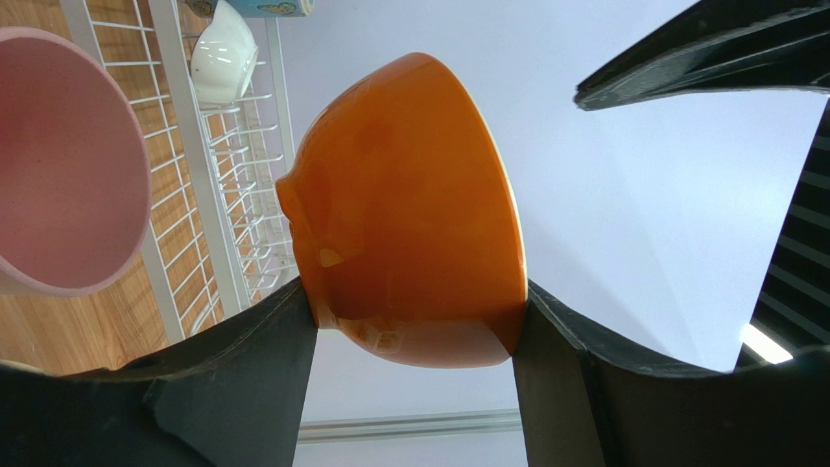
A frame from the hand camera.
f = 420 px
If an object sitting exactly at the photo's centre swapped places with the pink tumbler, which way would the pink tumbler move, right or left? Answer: Right.
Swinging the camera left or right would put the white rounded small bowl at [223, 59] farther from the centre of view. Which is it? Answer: Right.
